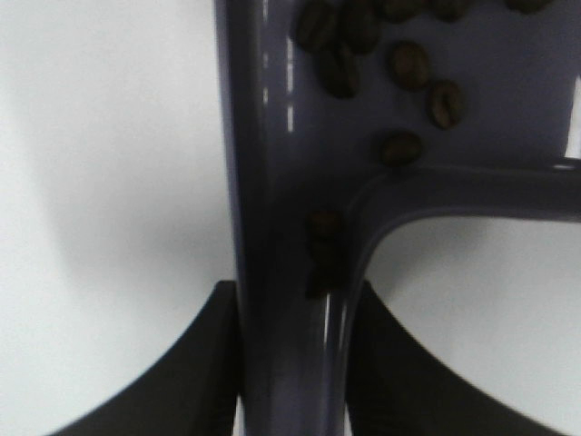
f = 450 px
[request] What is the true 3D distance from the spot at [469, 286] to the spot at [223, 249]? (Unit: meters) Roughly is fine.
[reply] approximately 0.07 meters
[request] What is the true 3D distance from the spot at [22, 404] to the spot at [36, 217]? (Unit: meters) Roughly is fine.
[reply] approximately 0.08 meters
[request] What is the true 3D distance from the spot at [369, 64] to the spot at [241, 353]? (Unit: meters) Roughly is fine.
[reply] approximately 0.07 meters
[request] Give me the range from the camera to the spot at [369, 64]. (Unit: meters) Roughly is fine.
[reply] approximately 0.10 meters
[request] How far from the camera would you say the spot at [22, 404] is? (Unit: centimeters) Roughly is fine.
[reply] approximately 16 centimeters
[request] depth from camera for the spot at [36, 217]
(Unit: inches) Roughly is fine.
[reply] approximately 5 inches
